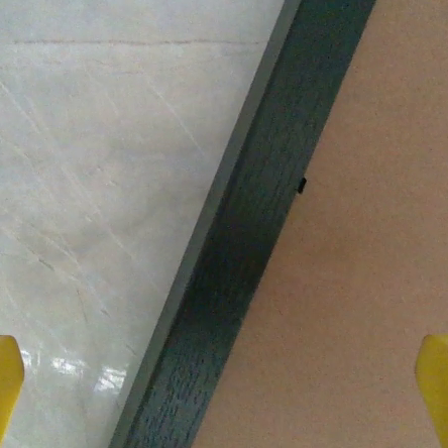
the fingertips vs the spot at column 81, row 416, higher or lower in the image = higher
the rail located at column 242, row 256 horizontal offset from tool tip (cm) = 0.7 right
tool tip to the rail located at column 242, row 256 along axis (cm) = 3.1
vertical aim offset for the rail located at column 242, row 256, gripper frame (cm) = 0.8 up
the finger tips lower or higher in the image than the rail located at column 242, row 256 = lower
